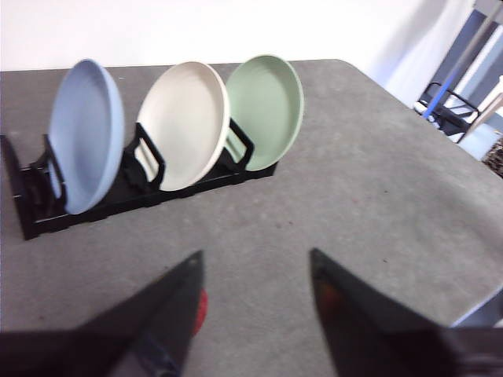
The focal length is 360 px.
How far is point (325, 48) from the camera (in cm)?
113.9
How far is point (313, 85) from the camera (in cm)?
100.0
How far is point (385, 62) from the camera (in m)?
1.365
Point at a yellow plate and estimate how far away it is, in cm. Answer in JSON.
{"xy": [185, 121], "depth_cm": 57.0}
